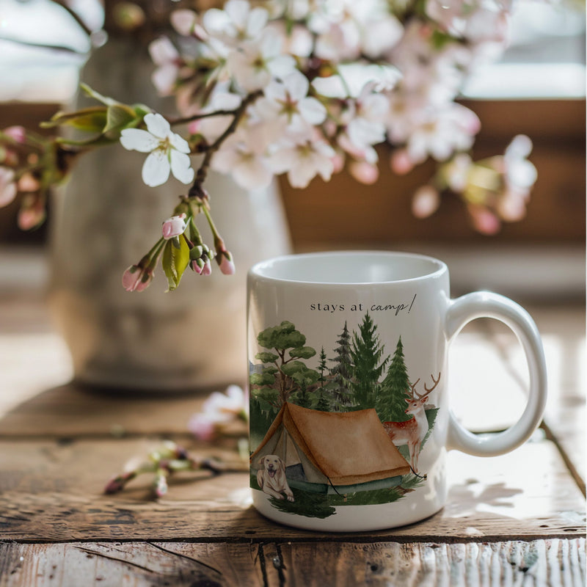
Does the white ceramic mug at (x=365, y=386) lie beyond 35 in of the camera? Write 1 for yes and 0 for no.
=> 0
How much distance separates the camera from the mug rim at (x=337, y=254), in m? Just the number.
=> 0.523
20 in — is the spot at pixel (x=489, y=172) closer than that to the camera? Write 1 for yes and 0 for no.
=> 0
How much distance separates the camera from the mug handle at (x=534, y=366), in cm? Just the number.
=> 46.0
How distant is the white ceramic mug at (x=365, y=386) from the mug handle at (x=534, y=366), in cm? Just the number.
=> 7.1
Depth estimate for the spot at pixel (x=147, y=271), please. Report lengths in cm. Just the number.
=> 42.5
